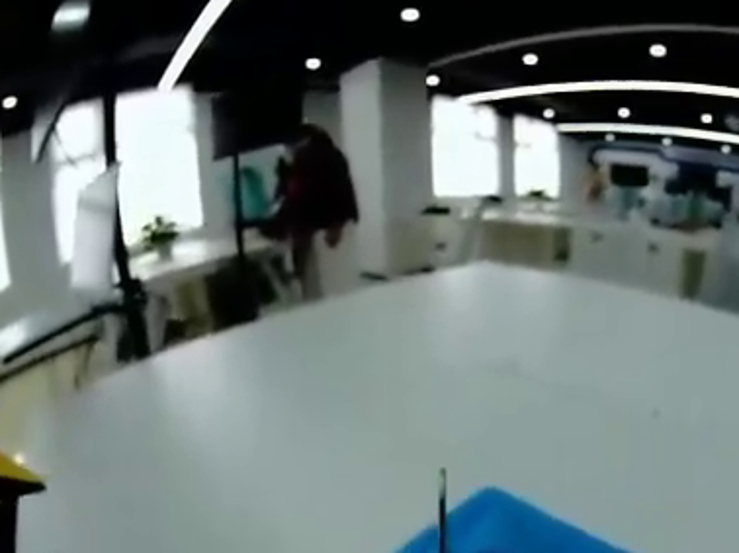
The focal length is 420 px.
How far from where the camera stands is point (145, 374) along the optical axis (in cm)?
59.0

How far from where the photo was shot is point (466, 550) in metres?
0.20

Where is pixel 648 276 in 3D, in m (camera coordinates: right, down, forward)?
(1.624, -0.079, 2.074)

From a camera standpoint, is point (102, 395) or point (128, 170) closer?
point (102, 395)

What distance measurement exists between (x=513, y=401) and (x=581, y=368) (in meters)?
0.13

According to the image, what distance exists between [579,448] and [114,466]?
46.7 cm

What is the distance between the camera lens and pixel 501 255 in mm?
3494

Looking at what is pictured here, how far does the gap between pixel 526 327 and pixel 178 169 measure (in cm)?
434.3

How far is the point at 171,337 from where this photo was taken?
212.5 cm

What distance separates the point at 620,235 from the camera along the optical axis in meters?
2.22

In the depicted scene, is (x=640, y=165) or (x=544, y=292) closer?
(x=544, y=292)

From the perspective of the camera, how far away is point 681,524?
0.636 ft

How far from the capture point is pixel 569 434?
1.089 feet

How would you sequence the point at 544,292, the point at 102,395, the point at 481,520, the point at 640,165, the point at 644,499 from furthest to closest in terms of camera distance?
the point at 640,165
the point at 544,292
the point at 102,395
the point at 644,499
the point at 481,520

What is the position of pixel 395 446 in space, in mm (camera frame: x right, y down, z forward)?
(22, 151, 349)

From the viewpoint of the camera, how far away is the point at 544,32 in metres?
3.15

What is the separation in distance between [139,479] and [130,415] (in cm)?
16.0

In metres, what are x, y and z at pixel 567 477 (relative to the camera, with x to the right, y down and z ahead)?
(0.156, 0.156, 0.273)

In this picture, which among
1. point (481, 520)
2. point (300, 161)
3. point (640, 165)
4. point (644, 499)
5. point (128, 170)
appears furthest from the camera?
point (640, 165)

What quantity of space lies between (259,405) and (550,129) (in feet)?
20.07

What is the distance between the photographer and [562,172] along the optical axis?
5405mm

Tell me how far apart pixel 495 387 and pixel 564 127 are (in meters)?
6.00

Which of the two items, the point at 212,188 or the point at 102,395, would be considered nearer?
the point at 102,395
